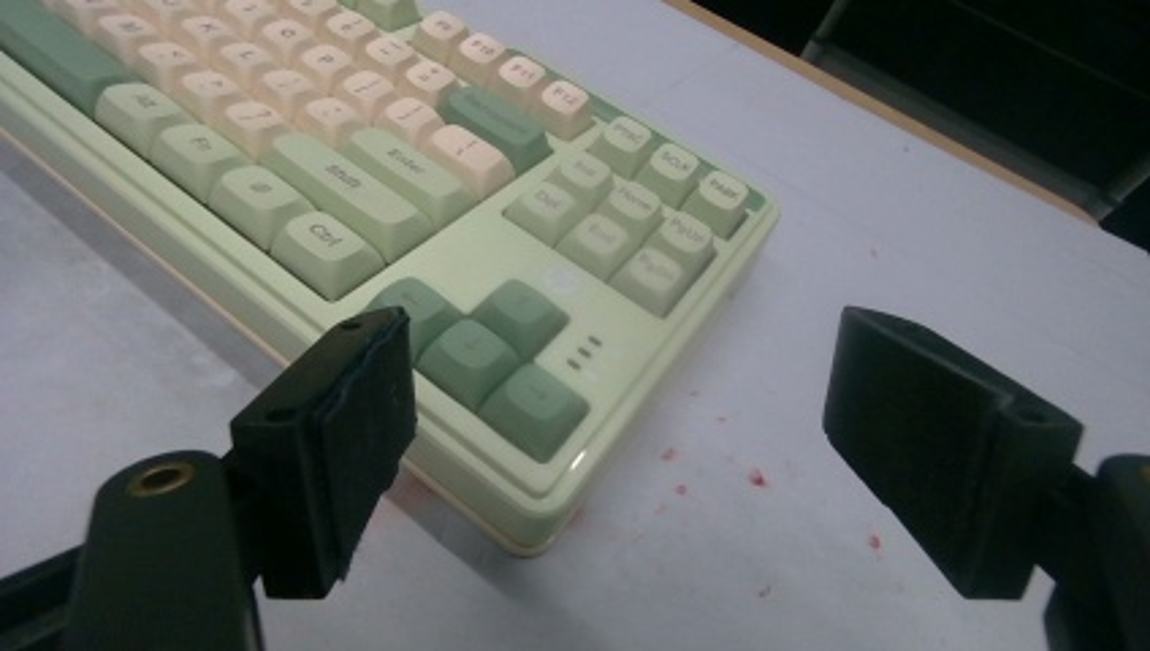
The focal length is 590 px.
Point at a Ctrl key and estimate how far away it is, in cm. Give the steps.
Pixel: (324, 253)
Edge pixels: (289, 225), (359, 281)
Span in pixels = sqrt((359 - 289)^2 + (281 - 225)^2) = 90 px
Physical span: about 2.2 cm
Depth = focal length * physical span / span in pixels = 590 * 2.2 / 90 = 14.4 cm
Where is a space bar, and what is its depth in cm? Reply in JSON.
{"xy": [58, 55], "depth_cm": 16.5}
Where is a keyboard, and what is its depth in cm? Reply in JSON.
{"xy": [348, 161], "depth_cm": 16.6}
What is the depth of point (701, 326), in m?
0.172
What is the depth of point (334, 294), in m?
0.144
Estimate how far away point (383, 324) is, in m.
0.090
